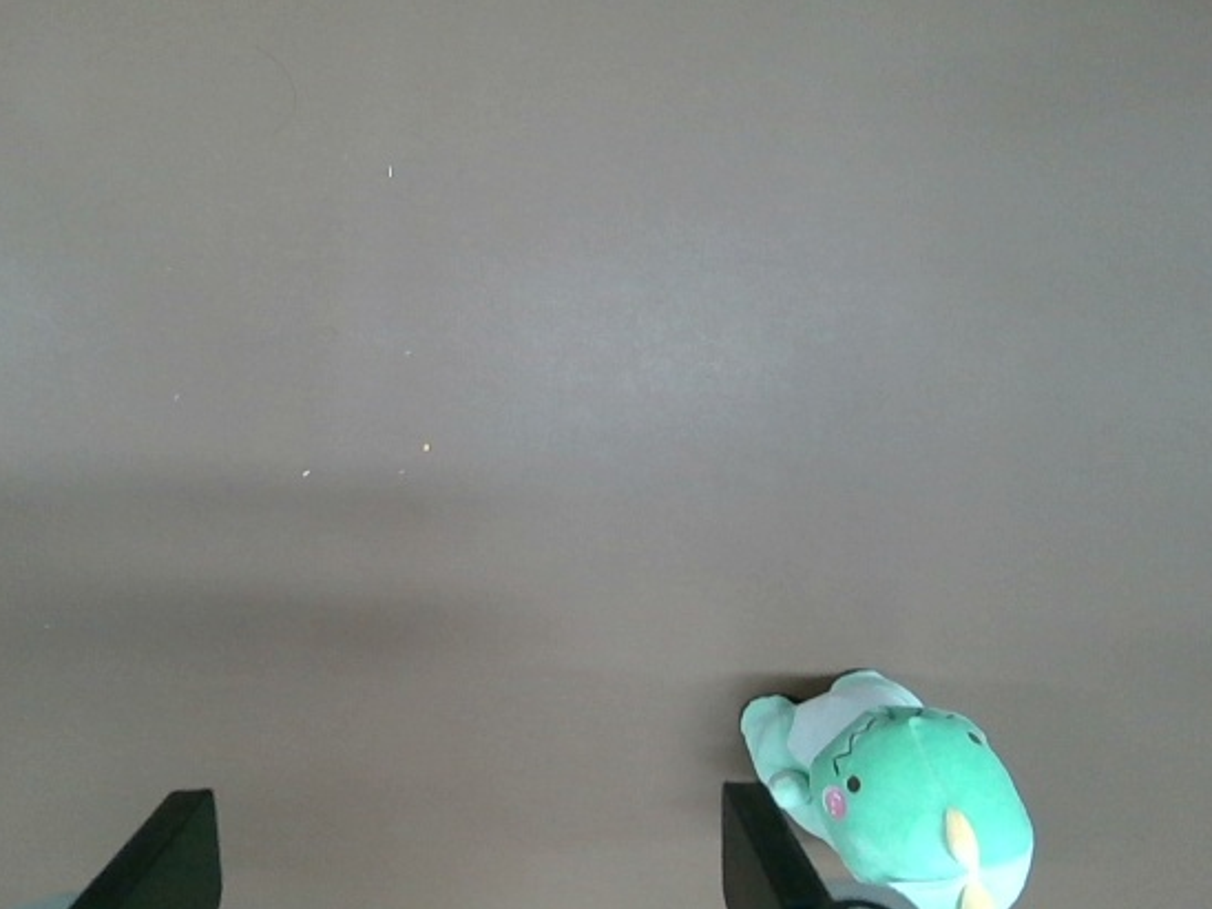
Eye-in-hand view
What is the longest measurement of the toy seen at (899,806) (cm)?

~15.5 centimetres.

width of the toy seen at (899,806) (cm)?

~9.6 centimetres.

